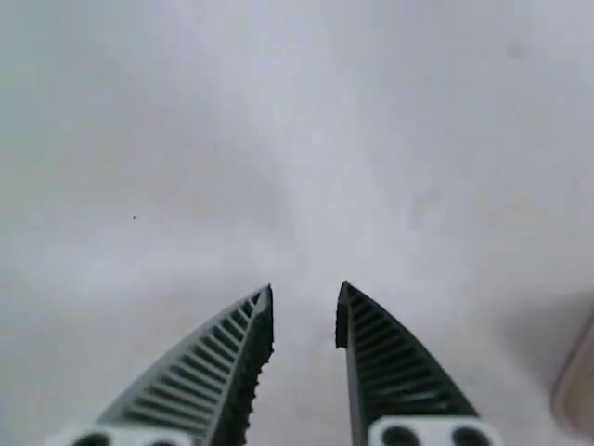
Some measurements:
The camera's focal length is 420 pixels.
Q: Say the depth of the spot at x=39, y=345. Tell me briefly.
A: Looks like 15.5 centimeters.
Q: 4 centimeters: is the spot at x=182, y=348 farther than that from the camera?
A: yep
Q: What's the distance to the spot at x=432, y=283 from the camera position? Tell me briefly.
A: Its depth is about 15.6 centimeters.
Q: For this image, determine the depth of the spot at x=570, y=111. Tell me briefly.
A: Around 14.7 centimeters.
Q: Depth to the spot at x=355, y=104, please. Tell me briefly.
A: Roughly 14.4 centimeters.
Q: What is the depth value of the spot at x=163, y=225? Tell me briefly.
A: 14.9 centimeters, roughly.
